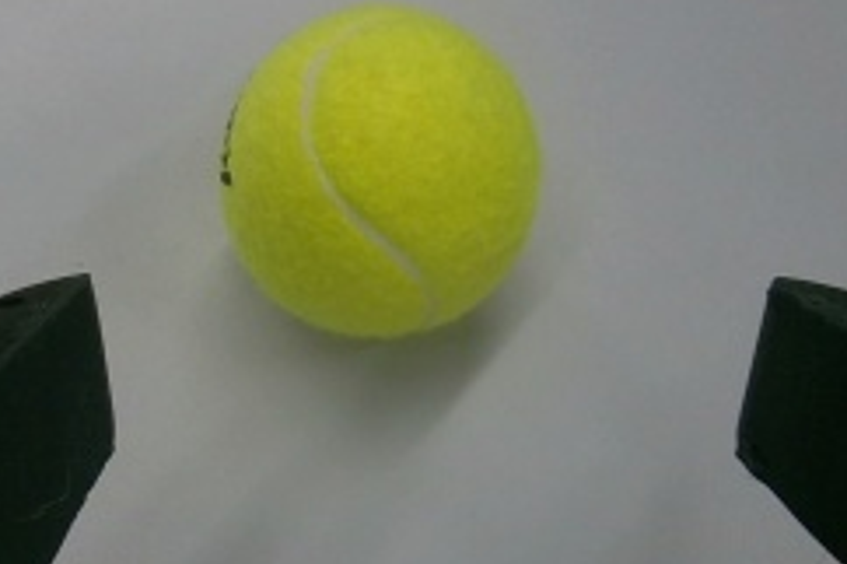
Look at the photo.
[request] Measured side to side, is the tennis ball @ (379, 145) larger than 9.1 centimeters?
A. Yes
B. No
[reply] B.
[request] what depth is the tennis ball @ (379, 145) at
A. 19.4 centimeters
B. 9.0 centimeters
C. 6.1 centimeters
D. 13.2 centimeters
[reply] D.
